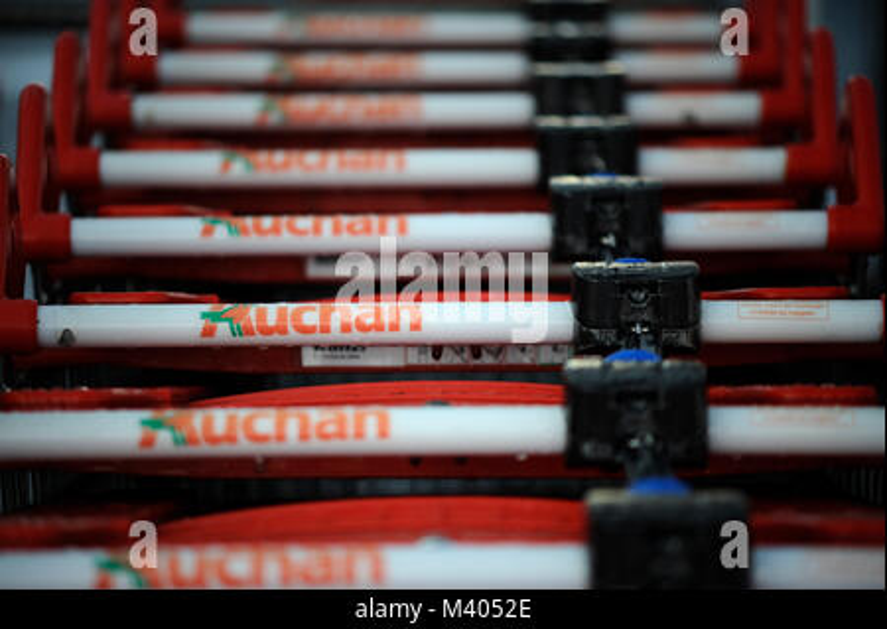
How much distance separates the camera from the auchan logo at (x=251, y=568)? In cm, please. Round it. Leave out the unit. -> 71
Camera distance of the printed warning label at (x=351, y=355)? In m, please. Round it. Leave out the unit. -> 0.84
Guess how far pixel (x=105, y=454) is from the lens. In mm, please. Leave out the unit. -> 765
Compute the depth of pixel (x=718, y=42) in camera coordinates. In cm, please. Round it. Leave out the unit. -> 110
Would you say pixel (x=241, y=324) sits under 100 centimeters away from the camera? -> yes
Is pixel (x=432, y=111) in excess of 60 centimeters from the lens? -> yes
